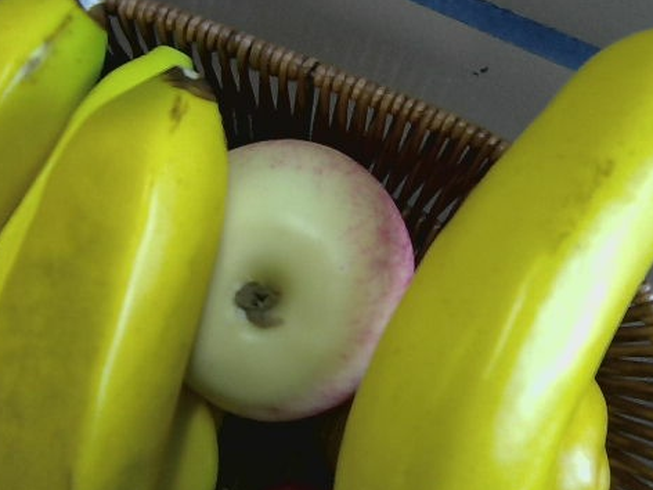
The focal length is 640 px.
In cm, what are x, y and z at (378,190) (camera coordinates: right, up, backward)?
(1.5, 1.5, -17.8)

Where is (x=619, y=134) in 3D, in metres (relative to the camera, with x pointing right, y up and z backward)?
(0.054, 0.020, -0.116)

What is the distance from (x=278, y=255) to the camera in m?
0.16

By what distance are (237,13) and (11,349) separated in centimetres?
14.8

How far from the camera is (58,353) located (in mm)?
133

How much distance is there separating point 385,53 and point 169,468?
152 millimetres

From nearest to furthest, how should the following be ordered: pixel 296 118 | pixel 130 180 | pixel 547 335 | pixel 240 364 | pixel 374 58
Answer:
pixel 547 335
pixel 130 180
pixel 240 364
pixel 296 118
pixel 374 58

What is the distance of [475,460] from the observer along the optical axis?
0.348 ft

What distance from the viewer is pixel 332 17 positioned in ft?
0.74

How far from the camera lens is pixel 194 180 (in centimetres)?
14.1

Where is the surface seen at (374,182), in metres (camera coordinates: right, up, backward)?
(0.014, 0.018, -0.180)

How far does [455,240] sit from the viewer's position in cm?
12.1

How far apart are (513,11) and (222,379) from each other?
0.15 meters

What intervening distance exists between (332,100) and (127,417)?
0.11 m

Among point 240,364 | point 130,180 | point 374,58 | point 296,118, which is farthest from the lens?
point 374,58

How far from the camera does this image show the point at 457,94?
22.2cm

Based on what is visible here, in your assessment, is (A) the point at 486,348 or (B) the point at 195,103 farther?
(B) the point at 195,103

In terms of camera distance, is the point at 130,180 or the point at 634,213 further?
the point at 130,180

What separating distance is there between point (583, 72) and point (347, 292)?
0.244ft

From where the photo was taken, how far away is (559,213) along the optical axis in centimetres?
11.1

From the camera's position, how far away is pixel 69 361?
13.2 centimetres

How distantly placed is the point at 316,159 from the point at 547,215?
0.08m

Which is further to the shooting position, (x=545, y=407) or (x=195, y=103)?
(x=195, y=103)
